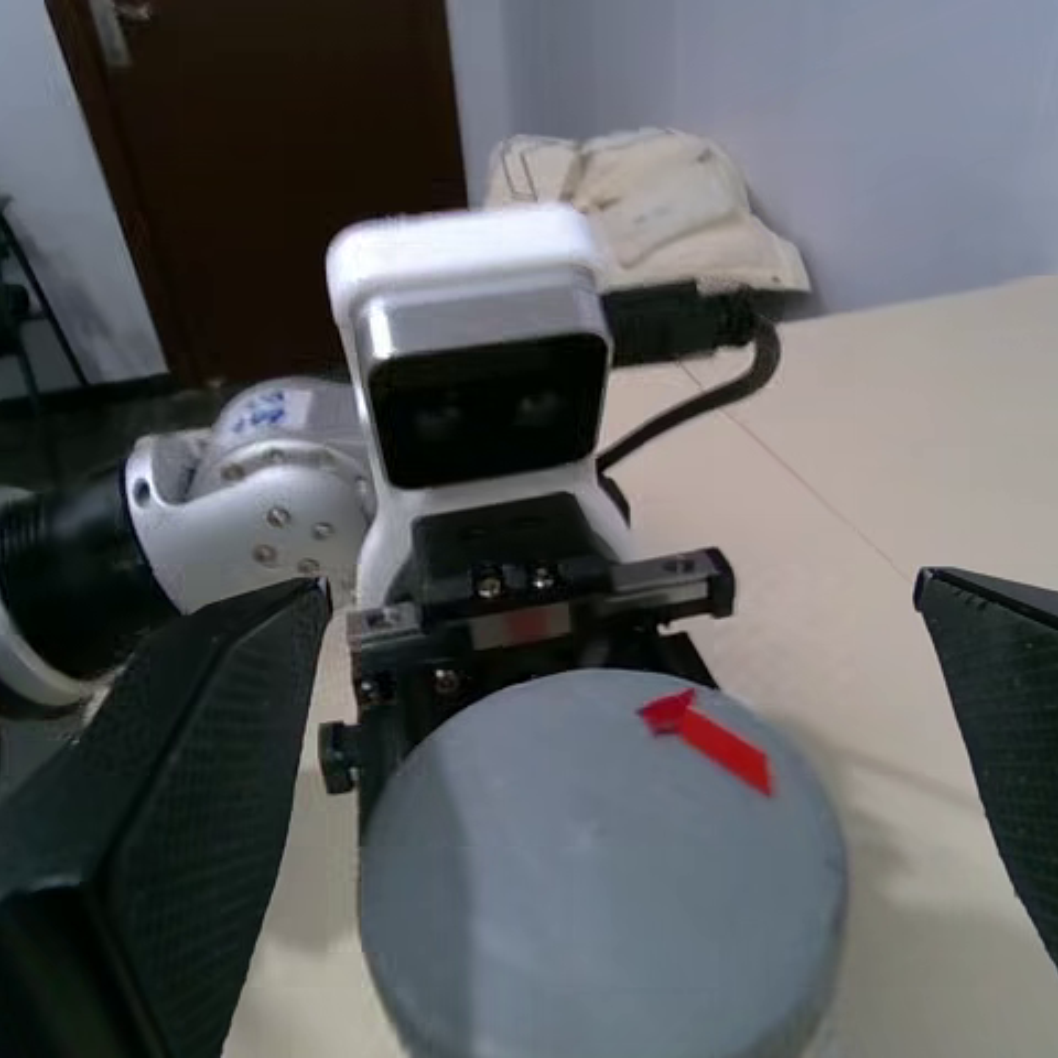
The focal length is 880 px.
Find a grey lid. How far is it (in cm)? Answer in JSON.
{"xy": [580, 893], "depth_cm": 8.1}
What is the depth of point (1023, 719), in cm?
8.1
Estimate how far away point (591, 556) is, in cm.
17.0
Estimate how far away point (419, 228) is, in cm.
14.8
